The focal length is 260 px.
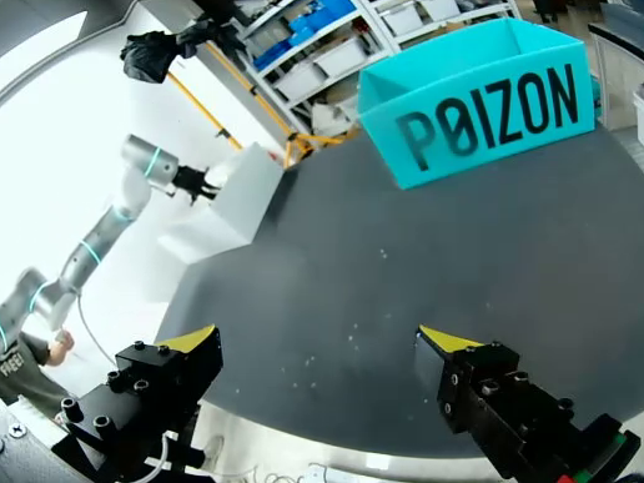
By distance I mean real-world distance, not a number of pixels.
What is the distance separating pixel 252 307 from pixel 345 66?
6.942 ft

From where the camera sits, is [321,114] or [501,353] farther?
[321,114]

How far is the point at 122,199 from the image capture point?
0.56 meters

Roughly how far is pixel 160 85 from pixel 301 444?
259.0 centimetres

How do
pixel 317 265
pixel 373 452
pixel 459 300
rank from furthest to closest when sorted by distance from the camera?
pixel 317 265 > pixel 459 300 > pixel 373 452

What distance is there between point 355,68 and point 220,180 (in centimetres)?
170.5

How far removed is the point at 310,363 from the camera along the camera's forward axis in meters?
0.34

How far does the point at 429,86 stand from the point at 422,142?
0.09 meters

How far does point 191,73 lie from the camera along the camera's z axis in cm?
171.5

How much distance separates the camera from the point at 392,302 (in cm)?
32.1

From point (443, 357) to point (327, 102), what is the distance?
275.2cm

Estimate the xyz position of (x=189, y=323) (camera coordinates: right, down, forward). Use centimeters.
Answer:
(-34.7, 21.6, 60.5)

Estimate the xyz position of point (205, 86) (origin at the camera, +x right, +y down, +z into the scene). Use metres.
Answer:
(-1.008, -1.340, 1.841)

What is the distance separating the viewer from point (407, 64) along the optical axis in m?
0.48

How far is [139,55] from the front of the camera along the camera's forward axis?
0.97 meters

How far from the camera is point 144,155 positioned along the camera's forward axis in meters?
0.58

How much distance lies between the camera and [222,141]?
2.07 meters

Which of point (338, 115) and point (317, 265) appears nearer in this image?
point (317, 265)

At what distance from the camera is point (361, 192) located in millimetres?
501

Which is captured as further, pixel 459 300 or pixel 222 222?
pixel 222 222

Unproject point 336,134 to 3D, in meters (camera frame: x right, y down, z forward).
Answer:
(0.144, -1.072, 2.488)

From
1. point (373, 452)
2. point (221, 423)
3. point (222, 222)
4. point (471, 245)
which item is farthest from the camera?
point (221, 423)

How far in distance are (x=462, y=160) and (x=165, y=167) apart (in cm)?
72.0
